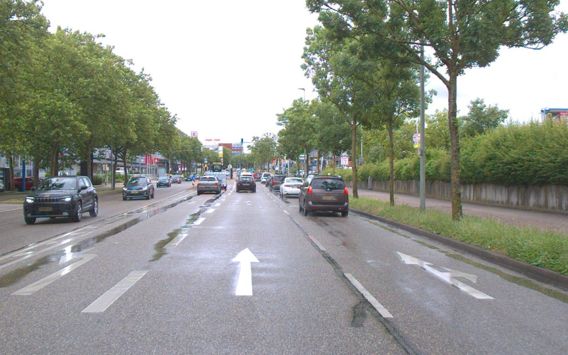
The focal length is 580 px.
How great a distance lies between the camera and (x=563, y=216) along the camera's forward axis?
1934 centimetres

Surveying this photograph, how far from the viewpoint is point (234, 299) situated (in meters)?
7.34

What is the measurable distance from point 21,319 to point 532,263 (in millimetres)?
8243

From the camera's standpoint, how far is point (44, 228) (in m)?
17.3

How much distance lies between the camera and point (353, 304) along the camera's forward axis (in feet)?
23.9

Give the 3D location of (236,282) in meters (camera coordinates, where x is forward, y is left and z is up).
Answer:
(8.46, 0.69, -1.45)

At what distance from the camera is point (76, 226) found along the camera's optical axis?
18.1 metres

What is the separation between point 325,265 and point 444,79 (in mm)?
8245

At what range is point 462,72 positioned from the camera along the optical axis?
16631mm

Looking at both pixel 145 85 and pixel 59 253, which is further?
pixel 145 85

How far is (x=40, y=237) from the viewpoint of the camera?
589 inches

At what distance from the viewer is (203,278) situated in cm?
882

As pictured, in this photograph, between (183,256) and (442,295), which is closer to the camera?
(442,295)

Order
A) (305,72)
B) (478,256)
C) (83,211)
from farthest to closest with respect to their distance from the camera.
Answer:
(305,72) → (83,211) → (478,256)

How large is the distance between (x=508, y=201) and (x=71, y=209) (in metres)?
18.6

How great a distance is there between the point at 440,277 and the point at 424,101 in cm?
1690

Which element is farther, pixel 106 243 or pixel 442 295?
pixel 106 243

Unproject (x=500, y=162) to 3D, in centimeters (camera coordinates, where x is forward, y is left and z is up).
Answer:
(2561, -942, 60)

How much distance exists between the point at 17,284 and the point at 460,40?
1285 centimetres

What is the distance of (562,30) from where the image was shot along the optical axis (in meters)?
16.0

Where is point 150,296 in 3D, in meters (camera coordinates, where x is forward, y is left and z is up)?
(7.47, 1.73, -1.47)

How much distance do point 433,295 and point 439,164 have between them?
27926 millimetres

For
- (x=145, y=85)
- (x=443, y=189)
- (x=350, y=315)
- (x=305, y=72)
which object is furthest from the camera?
(x=145, y=85)
